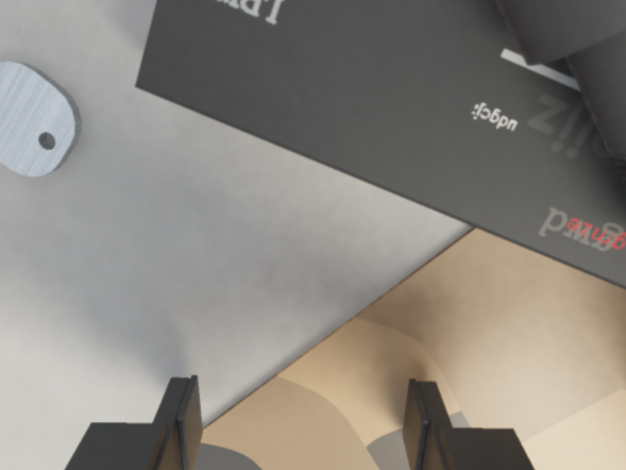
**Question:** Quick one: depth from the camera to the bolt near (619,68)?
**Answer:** Approx. 60 mm.

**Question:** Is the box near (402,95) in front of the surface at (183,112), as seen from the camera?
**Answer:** Yep.

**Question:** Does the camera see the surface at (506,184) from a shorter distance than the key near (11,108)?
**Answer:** Yep.

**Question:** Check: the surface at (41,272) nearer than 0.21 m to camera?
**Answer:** Yep.

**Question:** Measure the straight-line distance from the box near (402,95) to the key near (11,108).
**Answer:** Approx. 85 mm.

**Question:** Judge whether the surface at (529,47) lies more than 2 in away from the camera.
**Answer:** Yep.

